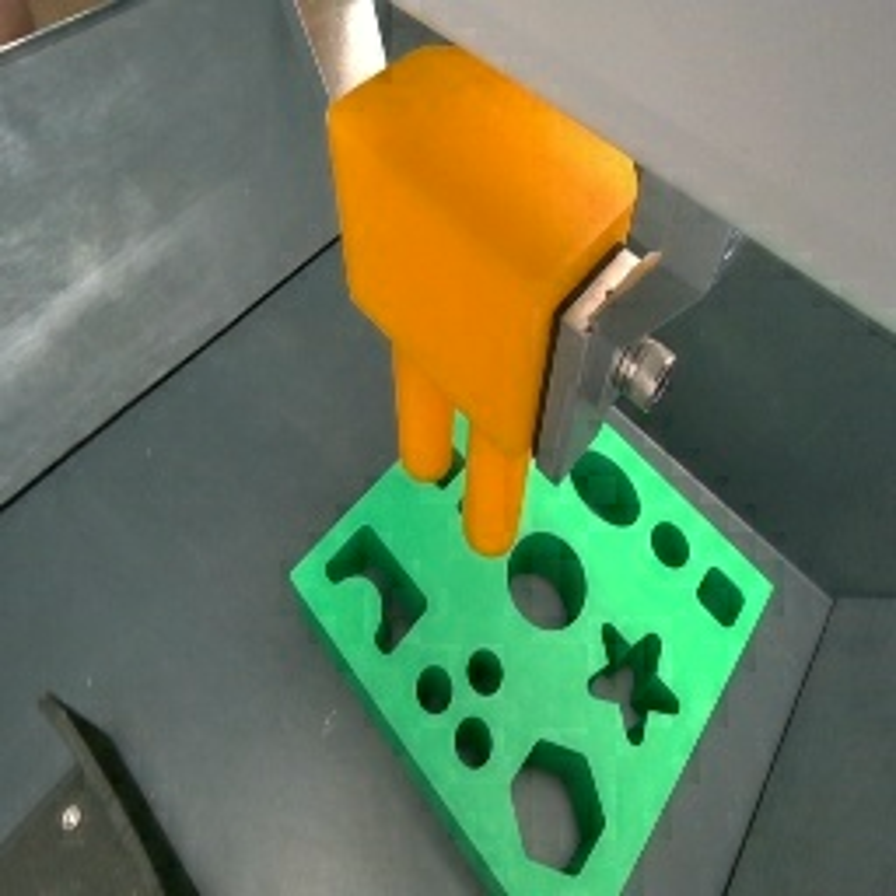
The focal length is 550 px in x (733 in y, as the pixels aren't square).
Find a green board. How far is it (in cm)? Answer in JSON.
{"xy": [593, 659], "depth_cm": 33.7}
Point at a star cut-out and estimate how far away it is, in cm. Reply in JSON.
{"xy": [631, 677], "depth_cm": 38.0}
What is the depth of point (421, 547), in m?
0.363
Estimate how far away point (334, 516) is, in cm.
42.4
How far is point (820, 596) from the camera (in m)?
0.418
